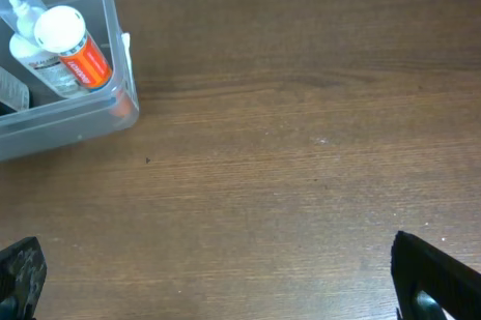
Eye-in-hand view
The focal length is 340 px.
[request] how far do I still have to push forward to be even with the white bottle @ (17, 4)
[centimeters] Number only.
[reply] 17.8
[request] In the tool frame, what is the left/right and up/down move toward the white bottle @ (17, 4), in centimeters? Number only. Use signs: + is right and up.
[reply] (-13.3, 5.6)
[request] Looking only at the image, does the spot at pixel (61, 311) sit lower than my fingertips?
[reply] yes
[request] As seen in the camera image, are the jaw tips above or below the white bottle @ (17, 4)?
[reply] below
